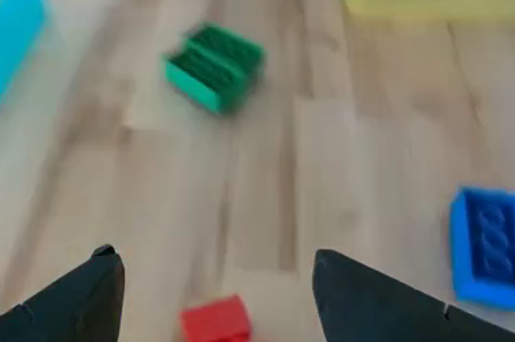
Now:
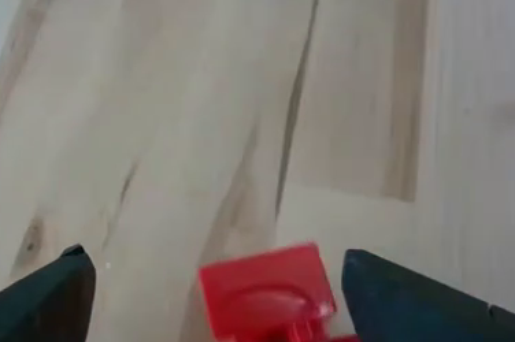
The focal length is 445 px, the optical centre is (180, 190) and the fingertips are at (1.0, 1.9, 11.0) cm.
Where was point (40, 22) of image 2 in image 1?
[58, 175]
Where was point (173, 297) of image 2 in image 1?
[162, 341]
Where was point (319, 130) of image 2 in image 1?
[240, 235]
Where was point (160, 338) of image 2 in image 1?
out of view
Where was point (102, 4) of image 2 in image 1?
[99, 162]
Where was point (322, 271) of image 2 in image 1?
[244, 310]
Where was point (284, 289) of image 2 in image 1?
[226, 322]
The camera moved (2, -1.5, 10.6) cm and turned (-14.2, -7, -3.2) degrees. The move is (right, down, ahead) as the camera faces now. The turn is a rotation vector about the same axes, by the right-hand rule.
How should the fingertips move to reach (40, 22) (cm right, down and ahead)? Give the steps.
In image 1: (58, 175)
Lens distortion: small
Without the rotation = (58, 175) rotated by (14.2, 7, 3.2) degrees = (115, 58)
Shift in x = 115 - 40 = 75 px
Pixels from centre = 115 - 180 = -65 px
Depth = (focal length × move right - pixels from centre × move ahead) / shift = (445 × 2 - (-65) × 10.6) / 75 = (890 - (-689)) / 75 = 1579 / 75 = 21.1 cm
Right of the camera = (x - centre x) × depth / focal length = (40 - 180) × 21.1 / 445 = -6.6 cm
Down from the camera = (y - centre y) × depth / focal length = (22 - 190) × 21.1 / 445 = -8.0 cm
From the fingertips = (right, down, depth) - fingertips = (-6.6, -8.0, 21.1) - (1.0, 1.9, 11.0) = (-7.6, -9.9, 10.1) cm
Is that point where the fingertips would close? no
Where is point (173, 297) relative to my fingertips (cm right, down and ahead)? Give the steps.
In image 1: (162, 341)
Lens distortion: small
Without the rotation = (162, 341) rotated by (14.2, 7, 3.2) degrees = (211, 226)
Shift in y = 226 - 297 = -71 px
Pixels from centre = 226 - 190 = 36 px
Depth = (focal length × move down - pixels from centre × move ahead) / shift = (445 × (-1.5) - 36 × 10.6) / (-71) = (-667.5 - 381.6) / (-71) = -1049.1 / (-71) = 14.8 cm
Right of the camera = (x - centre x) × depth / focal length = (173 - 180) × 14.8 / 445 = -0.2 cm
Down from the camera = (y - centre y) × depth / focal length = (297 - 190) × 14.8 / 445 = 3.6 cm
From the fingertips = (right, down, depth) - fingertips = (-0.2, 3.6, 14.8) - (1.0, 1.9, 11.0) = (-1.2, 1.7, 3.8) cm
Is that point where the fingertips would close? no
